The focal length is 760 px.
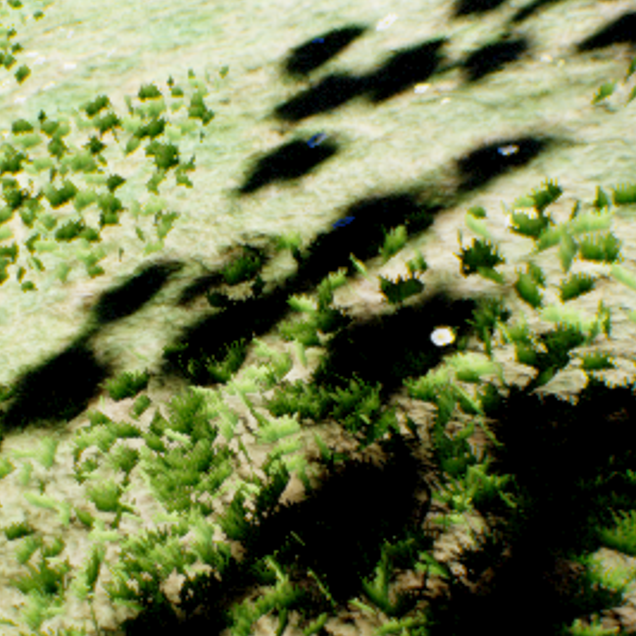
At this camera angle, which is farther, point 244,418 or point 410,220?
point 410,220

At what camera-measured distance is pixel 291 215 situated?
2.78 meters

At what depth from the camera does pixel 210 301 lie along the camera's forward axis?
246cm

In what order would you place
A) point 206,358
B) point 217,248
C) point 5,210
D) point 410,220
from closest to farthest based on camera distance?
1. point 206,358
2. point 410,220
3. point 217,248
4. point 5,210

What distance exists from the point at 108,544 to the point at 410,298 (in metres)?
1.07

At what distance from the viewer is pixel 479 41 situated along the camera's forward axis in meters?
3.44

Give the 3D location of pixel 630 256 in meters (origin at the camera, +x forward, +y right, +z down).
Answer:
(2.11, 0.76, -0.14)

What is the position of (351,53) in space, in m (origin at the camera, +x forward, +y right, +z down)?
(3.74, 0.11, -1.18)

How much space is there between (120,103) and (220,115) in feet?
2.58

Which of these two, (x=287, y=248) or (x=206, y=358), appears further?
(x=287, y=248)

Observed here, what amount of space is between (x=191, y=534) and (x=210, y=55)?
3.14 meters

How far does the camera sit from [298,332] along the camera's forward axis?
2188mm

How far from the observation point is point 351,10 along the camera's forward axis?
13.6 ft

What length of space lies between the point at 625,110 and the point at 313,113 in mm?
1233

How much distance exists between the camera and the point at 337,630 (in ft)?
4.81

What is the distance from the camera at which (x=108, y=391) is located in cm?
228

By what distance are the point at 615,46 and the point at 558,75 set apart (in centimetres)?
22

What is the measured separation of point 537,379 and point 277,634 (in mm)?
810

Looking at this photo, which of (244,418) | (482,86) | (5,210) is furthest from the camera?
(5,210)

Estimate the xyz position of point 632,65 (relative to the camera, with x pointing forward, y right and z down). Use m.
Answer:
(2.78, 0.98, -0.78)

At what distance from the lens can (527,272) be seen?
2113 mm

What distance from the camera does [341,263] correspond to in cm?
246

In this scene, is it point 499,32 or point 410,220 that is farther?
point 499,32
